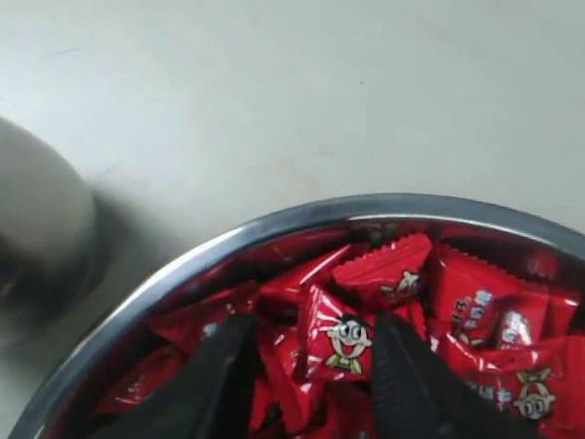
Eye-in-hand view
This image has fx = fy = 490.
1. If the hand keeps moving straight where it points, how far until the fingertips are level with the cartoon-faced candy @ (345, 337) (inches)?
0.7 in from the fingertips.
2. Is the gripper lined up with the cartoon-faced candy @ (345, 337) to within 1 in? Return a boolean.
True
